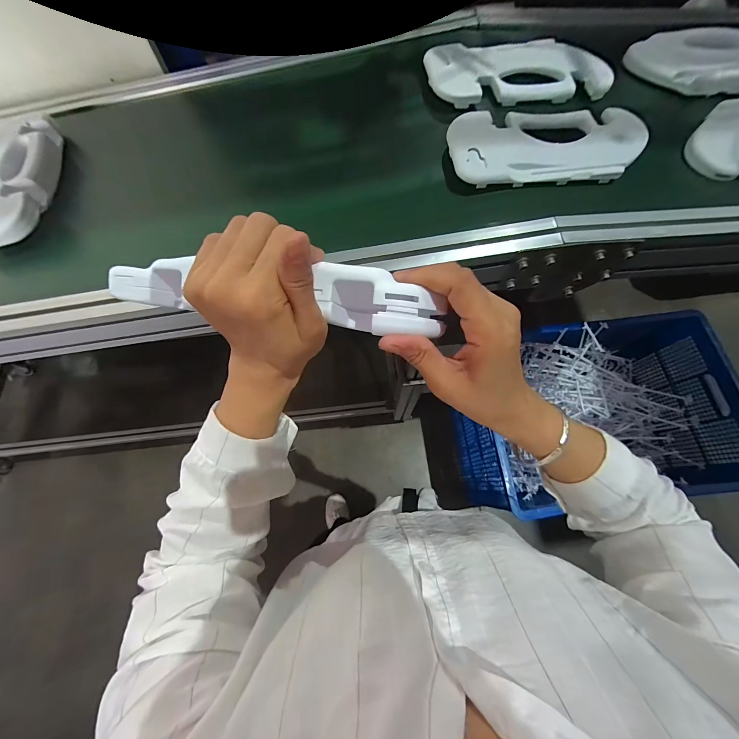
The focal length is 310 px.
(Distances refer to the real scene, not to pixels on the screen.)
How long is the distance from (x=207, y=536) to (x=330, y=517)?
1.166m

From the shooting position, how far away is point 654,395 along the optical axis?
111.8cm

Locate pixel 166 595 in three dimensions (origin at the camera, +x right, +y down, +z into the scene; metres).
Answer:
(-0.157, 0.174, 0.242)

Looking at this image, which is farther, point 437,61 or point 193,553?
point 437,61

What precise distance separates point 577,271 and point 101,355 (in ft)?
6.841

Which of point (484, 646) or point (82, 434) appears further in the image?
point (82, 434)

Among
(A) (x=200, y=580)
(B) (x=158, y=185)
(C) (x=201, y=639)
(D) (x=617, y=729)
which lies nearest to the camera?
(D) (x=617, y=729)

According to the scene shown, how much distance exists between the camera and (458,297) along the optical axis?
0.604ft

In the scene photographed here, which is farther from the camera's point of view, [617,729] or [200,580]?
[200,580]

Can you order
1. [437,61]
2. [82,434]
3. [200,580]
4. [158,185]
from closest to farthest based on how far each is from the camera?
[200,580] < [437,61] < [158,185] < [82,434]

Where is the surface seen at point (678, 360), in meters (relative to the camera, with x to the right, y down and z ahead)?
(1.222, -0.037, 1.246)

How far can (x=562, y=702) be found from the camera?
0.157 meters

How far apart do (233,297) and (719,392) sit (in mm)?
1616

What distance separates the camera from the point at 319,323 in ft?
0.627

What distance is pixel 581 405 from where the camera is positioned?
0.988 metres

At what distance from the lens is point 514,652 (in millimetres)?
183

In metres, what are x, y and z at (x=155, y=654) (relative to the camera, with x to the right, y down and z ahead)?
(-0.142, 0.189, 0.208)

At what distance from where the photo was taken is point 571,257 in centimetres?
40.6

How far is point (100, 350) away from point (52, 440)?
0.472 m

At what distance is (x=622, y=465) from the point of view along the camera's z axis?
263 mm

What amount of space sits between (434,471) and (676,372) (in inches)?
41.47

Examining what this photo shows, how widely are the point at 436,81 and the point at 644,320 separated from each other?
1.413m

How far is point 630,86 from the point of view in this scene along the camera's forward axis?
20.26 inches
